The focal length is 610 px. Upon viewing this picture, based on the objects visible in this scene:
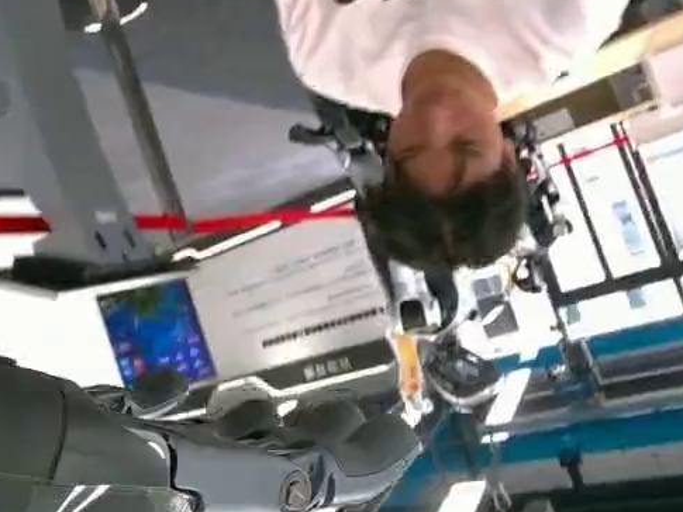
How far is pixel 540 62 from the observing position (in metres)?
0.929

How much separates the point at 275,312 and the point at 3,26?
7.527 m

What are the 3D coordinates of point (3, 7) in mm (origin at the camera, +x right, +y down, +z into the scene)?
(-800, -592, 1347)

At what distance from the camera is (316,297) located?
848.4cm

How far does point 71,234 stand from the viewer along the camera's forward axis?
1.338 meters

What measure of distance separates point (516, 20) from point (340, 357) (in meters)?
7.757

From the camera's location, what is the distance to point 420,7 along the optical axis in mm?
923

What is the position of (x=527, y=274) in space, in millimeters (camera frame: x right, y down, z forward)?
(1308, 137, 4588)

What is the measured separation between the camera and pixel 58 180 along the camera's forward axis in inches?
52.60

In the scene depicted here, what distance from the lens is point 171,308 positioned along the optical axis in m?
9.348

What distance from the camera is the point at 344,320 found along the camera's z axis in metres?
8.369

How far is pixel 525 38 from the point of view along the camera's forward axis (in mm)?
907

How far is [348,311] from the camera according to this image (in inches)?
328.11

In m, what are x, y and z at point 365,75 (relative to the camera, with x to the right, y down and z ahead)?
(0.035, -0.292, 0.998)
